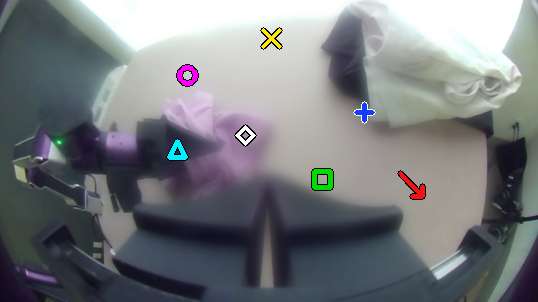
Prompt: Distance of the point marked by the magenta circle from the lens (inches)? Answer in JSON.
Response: {"result_in": 17.7}

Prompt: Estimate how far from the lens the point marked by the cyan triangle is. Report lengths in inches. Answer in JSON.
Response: {"result_in": 8.8}

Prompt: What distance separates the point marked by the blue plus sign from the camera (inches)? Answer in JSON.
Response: {"result_in": 10.3}

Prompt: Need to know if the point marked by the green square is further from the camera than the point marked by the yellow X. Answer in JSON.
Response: {"result": false}

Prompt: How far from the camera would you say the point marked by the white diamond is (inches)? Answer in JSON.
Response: {"result_in": 11.5}

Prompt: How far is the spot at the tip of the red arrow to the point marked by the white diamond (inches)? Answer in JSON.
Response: {"result_in": 11.0}

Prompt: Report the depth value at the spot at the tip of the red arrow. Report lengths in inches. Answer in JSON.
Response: {"result_in": 7.4}

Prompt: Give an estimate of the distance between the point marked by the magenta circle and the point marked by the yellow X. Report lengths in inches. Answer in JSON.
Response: {"result_in": 9.1}

